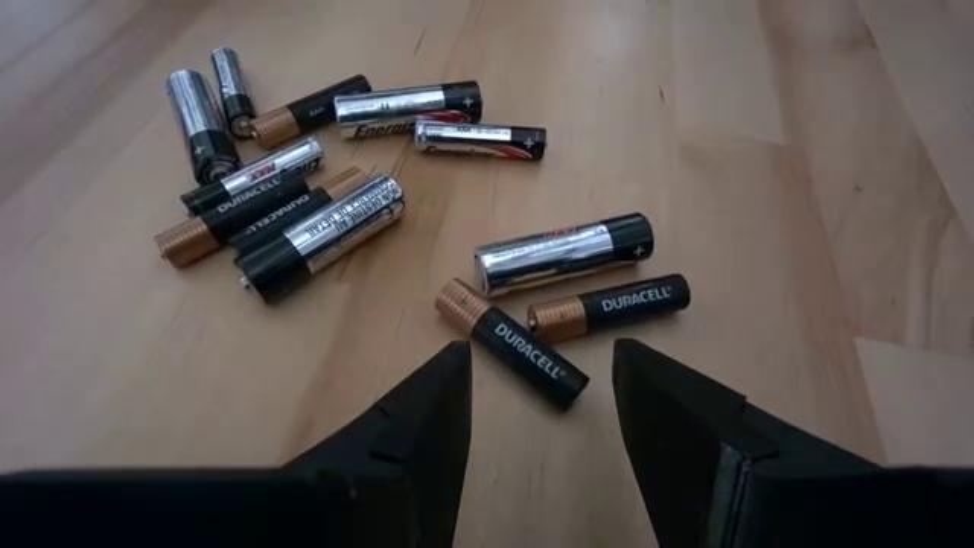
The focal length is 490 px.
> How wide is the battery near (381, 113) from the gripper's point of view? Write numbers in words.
fourteen millimetres
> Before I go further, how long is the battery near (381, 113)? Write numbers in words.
forty-nine millimetres
